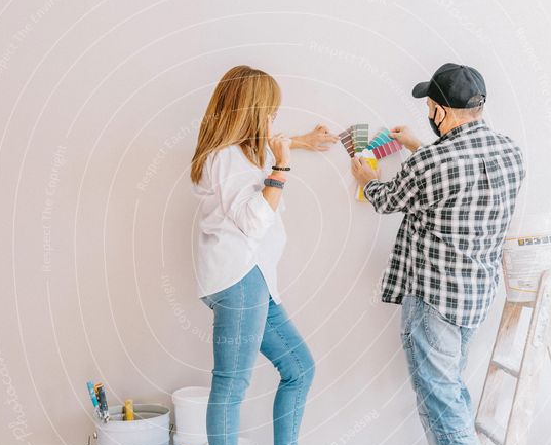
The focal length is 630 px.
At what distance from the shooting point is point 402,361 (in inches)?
76.1

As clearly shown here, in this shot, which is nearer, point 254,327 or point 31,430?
point 254,327

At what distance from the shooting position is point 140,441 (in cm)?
173

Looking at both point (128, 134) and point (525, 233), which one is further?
point (128, 134)

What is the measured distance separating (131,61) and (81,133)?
0.28 metres

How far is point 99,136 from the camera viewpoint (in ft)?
6.57

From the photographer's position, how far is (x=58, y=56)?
2.02 metres

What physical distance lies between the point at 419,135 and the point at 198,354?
952mm

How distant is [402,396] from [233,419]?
0.64 meters

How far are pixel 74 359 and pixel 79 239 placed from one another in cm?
38

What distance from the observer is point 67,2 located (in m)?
2.02

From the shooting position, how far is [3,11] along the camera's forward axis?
2039 mm

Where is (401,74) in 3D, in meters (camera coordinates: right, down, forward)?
(0.38, -0.44, 1.94)

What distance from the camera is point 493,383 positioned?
179 cm

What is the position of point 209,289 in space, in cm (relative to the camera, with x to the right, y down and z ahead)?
(-16, 17, 157)

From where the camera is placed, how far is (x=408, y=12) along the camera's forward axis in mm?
1947

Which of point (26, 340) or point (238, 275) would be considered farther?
point (26, 340)

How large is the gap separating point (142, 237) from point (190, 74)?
529 mm

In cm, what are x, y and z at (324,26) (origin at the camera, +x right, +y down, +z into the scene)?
(15, -59, 195)

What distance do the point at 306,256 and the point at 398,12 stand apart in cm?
78

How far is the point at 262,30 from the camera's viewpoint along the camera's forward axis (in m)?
1.97
